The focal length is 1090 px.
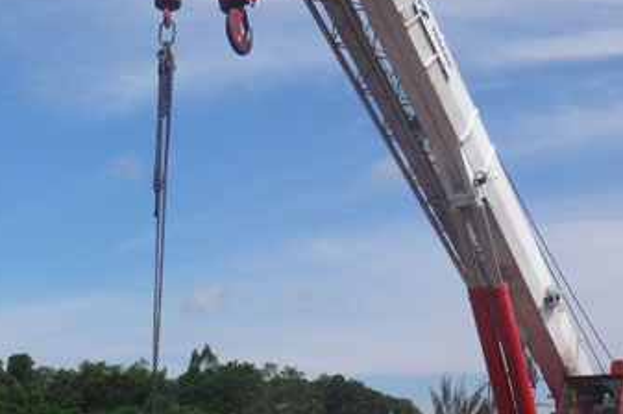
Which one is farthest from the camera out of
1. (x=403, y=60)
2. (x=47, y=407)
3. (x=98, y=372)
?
(x=98, y=372)

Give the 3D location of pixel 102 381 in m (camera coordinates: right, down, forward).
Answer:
(-14.22, 11.89, 73.19)

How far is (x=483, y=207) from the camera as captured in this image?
1477 centimetres

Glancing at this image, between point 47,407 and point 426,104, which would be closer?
point 426,104

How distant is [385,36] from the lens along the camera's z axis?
567 inches

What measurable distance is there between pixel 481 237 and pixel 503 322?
1189mm

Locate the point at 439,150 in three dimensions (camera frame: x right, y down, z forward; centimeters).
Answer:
(172, -76, 1480)

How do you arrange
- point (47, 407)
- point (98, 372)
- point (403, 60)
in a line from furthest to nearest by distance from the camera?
point (98, 372)
point (47, 407)
point (403, 60)

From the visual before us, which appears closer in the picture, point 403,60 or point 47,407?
point 403,60

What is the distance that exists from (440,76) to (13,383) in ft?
215

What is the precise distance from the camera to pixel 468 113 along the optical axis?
49.2 feet

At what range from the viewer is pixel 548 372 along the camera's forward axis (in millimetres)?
15487

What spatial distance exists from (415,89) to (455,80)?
681mm

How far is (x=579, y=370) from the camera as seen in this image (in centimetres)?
1558

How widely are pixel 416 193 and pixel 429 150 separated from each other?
622mm

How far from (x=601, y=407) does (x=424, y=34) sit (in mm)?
5521

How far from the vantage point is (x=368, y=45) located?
48.0 feet

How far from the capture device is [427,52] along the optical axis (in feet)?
47.4

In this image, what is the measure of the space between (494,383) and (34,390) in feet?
198

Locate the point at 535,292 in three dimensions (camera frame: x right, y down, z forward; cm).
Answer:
(309, 119, 1510)

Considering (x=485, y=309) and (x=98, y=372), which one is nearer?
(x=485, y=309)

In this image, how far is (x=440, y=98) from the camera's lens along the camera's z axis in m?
14.5

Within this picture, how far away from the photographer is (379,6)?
14.3 meters
